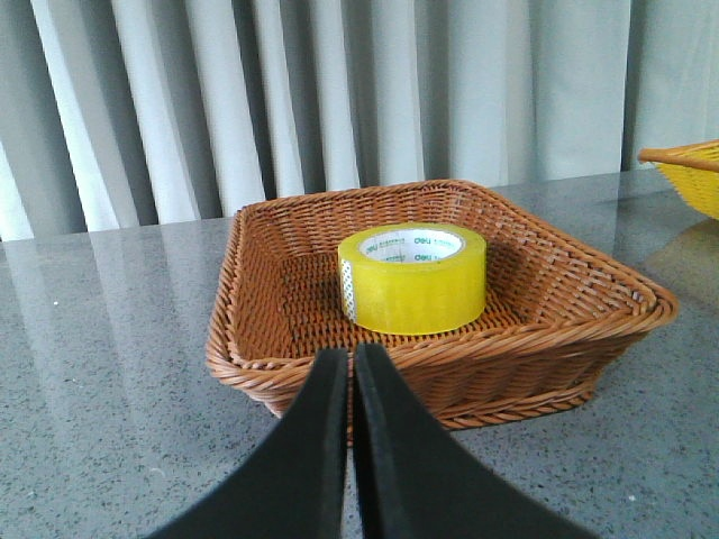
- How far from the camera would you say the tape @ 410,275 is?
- It's 36.5 centimetres away.
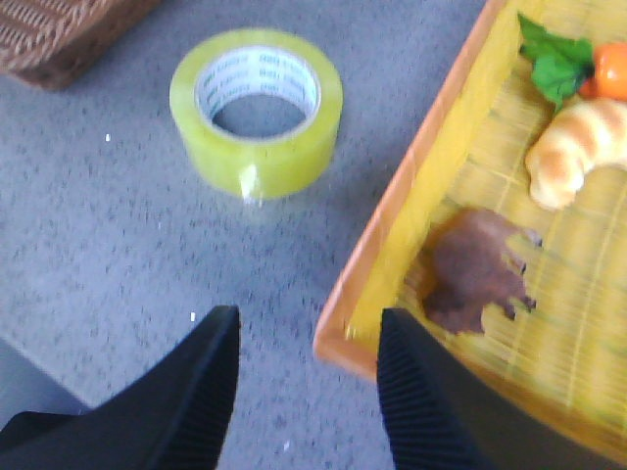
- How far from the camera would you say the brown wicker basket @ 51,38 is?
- It's 30.1 centimetres away.
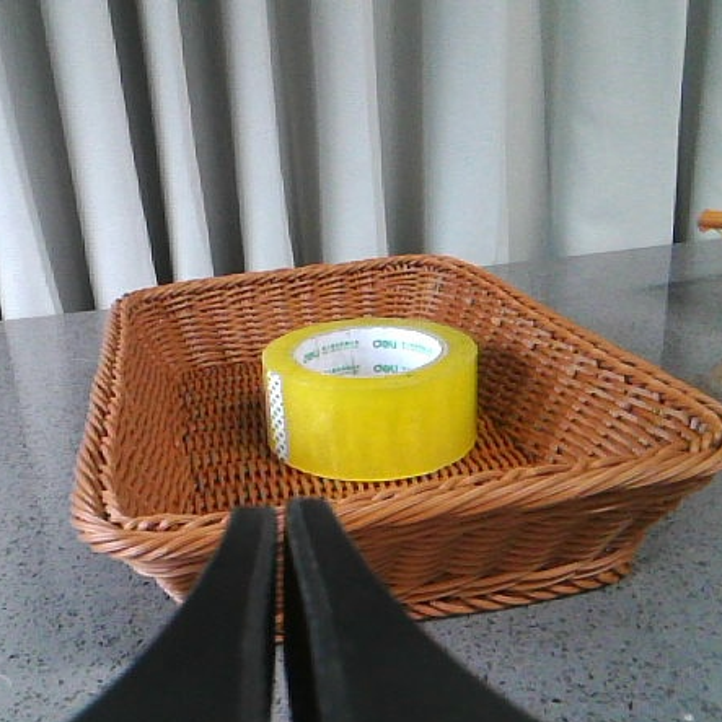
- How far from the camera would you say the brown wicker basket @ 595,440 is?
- It's 35.4 centimetres away.
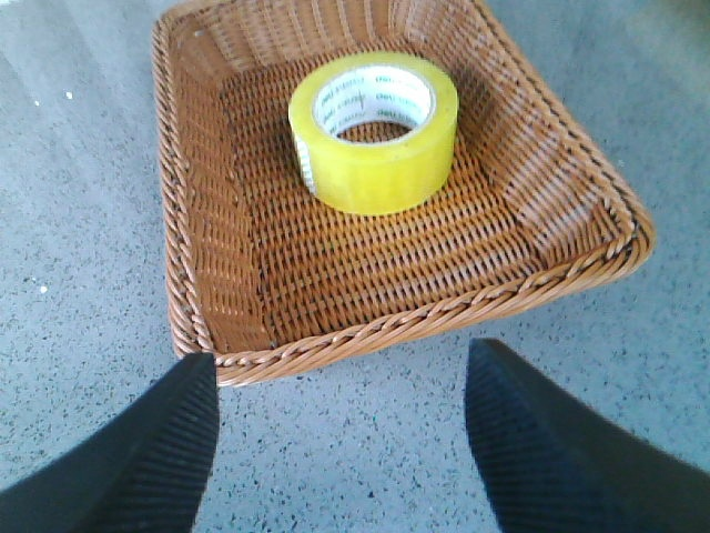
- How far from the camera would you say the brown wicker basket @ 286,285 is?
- It's 33.2 centimetres away.
